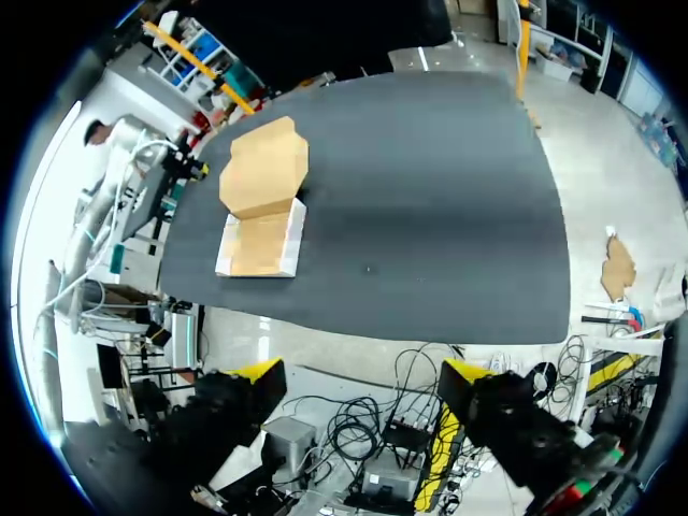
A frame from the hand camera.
1. What is the direct line distance between the spot at <425, 87> and the spot at <377, 158>?
A. 28.3 cm B. 14.8 cm
A
2. Straight-line distance, the spot at <327, 441> to the spot at <423, 461>?
A. 48.7 cm B. 26.5 cm
A
3. Camera-wise, the spot at <327, 441> or the spot at <377, 158>, which is closer?
A. the spot at <377, 158> B. the spot at <327, 441>
A
